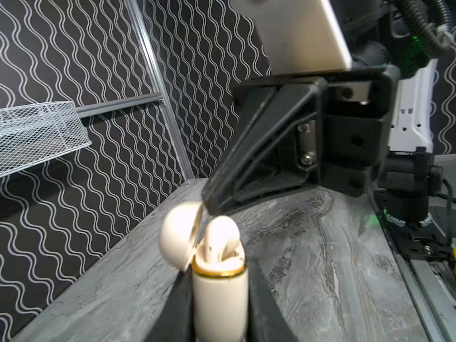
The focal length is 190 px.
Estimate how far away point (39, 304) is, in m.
0.47
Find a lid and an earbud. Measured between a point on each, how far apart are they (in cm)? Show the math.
Lid: at (179, 230), depth ≈ 7.9 cm
Earbud: at (221, 240), depth ≈ 7.4 cm
Gap across the image ≈ 1.7 cm
Depth gap = 7.9 - 7.4 = 0.5 cm
Total distance = √(gap across the image² + depth gap²) = √(1.7² + 0.5²) = 1.8 cm
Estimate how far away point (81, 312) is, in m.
0.41
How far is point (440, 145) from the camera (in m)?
0.57
